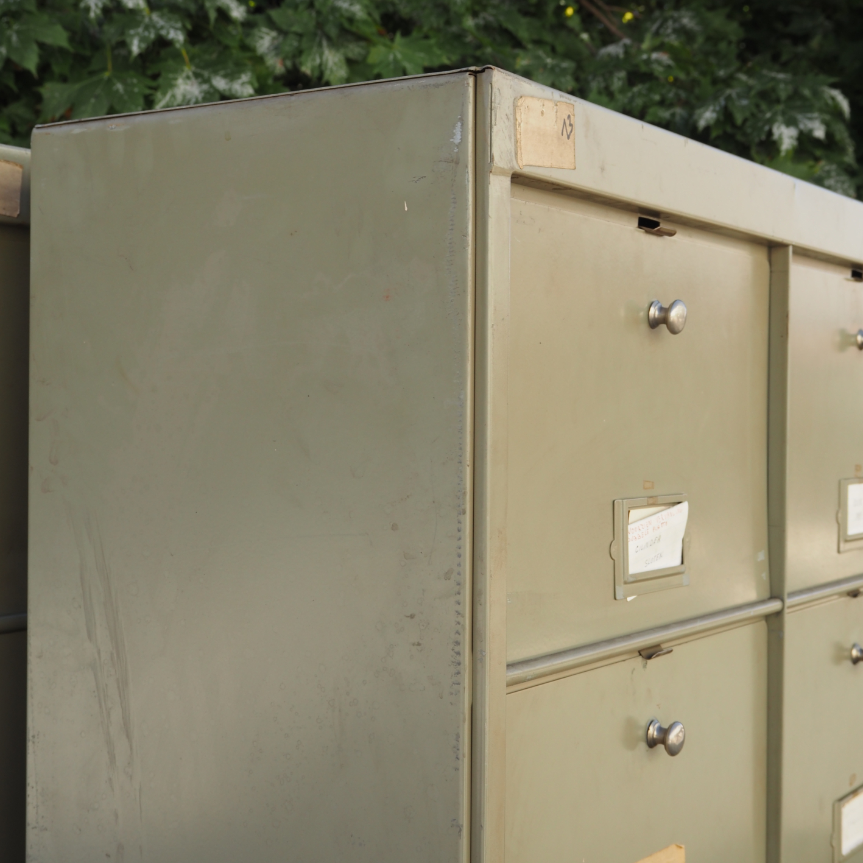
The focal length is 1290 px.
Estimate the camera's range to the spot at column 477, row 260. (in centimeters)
About 79.3 cm
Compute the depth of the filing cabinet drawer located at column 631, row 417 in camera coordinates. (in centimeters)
About 89.9 cm
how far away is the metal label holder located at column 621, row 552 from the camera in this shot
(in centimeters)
About 89.0 cm
